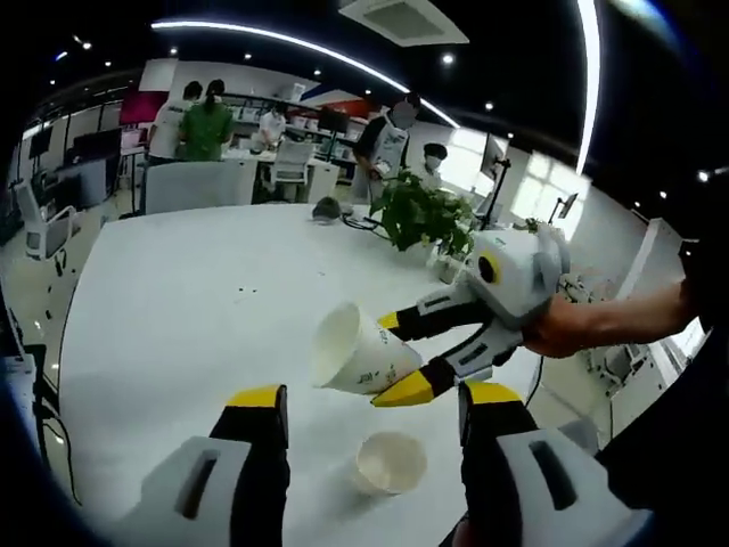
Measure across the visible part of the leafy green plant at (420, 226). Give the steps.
Actual span ≈ 23.6 cm
Edges: (409, 248), (441, 189)
Span in the image = √((441 - 409)² + (248 - 189)²) = 67 px
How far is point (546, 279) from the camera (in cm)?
13.8
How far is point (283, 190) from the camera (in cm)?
304.0
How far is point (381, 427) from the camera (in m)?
0.323
